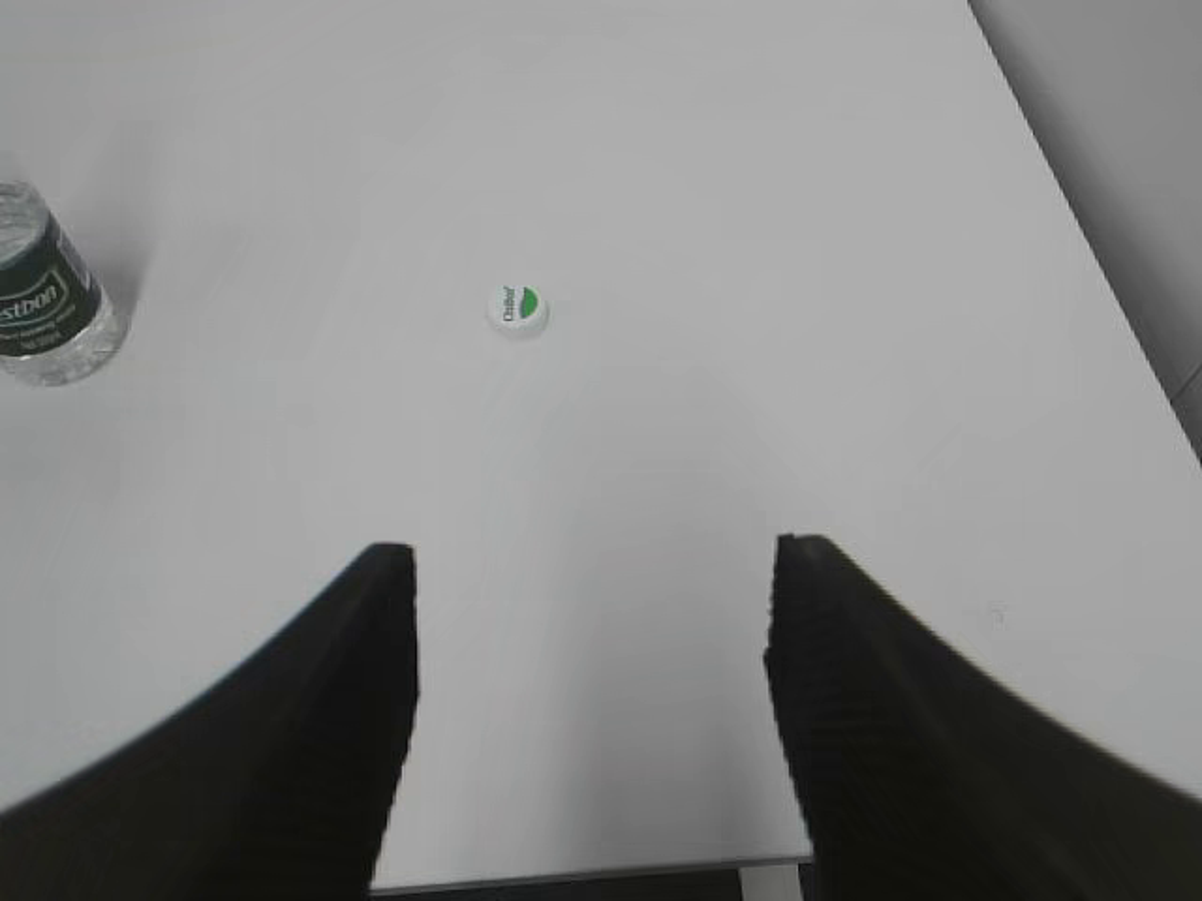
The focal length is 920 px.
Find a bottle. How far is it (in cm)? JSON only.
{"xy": [61, 323], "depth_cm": 42.8}
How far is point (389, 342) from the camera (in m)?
0.470
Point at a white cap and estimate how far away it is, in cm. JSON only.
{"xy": [519, 310], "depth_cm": 47.1}
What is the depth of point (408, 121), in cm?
57.4
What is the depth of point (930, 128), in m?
0.578
